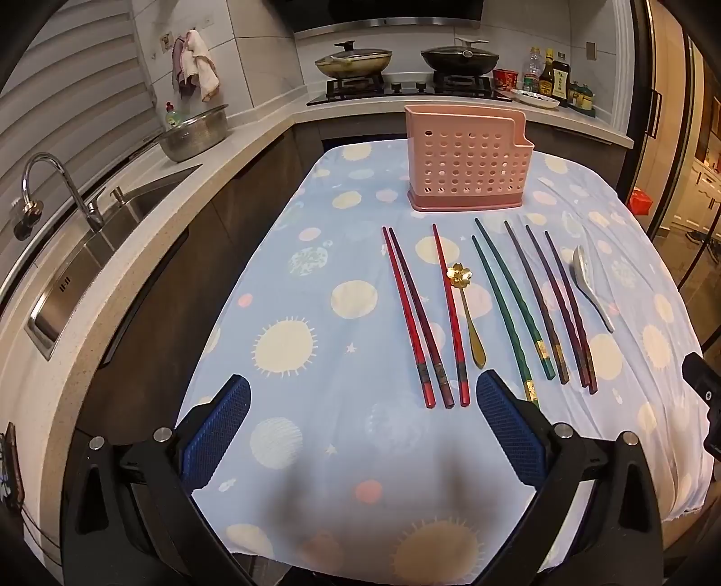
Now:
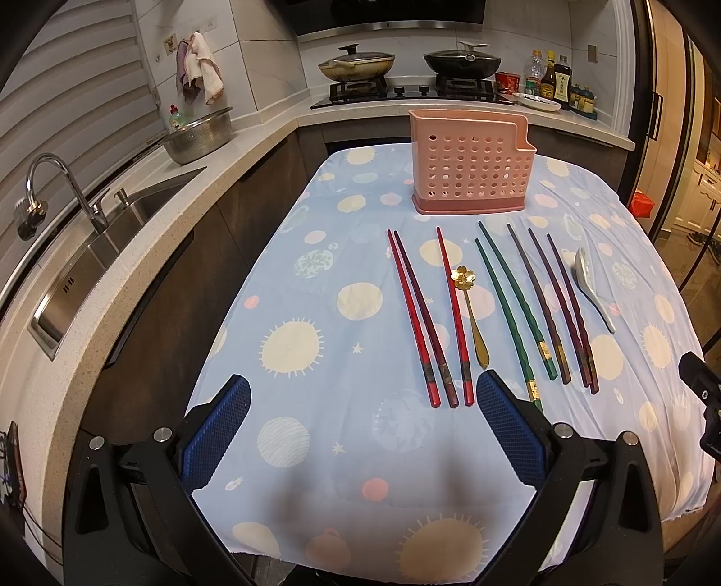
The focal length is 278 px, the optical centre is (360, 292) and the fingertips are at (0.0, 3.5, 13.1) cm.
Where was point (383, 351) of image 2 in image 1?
[377, 350]
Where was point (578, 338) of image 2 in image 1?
[576, 337]
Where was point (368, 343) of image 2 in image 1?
[362, 342]
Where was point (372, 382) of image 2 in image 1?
[366, 383]
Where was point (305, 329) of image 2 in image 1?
[298, 328]
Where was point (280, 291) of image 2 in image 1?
[273, 289]
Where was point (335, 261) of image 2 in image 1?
[330, 258]
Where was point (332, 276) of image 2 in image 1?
[326, 274]
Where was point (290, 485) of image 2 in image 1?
[285, 486]
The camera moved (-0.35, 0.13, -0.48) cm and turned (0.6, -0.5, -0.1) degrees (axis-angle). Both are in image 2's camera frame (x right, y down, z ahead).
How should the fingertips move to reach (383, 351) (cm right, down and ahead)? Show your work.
In image 1: (377, 350)
Lens distortion: small
Corrected for the turn = (377, 350) rotated by (-0.6, 0.5, 0.1) degrees = (379, 353)
Shift in x = 379 - 383 = -4 px, too small to triangulate
Depth by eye ≈ 25.4 cm
Right of the camera = (x - centre x) * depth / focal length = (383 - 360) * 25.4 / 278 = 2.1 cm
Down from the camera = (y - centre y) * depth / focal length = (351 - 292) * 25.4 / 278 = 5.4 cm
Offset = (right, down, depth) - fingertips = (2.1, 5.4, 25.4) - (0.0, 3.5, 13.1) = (2.1, 1.9, 12.3) cm
Would the fingertips close on that exact spot? no
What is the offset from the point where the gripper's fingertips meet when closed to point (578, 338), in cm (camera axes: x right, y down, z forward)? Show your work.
In image 1: (576, 337)
Lens distortion: too large to triangulate
Depth by eye ≈ 22.3 cm
Right of the camera ≈ 22.9 cm
Down from the camera ≈ 4.8 cm
Offset = (right, down, depth) - fingertips = (22.9, 4.8, 22.3) - (0.0, 3.5, 13.1) = (22.9, 1.3, 9.2) cm
Would the fingertips close on that exact spot? no
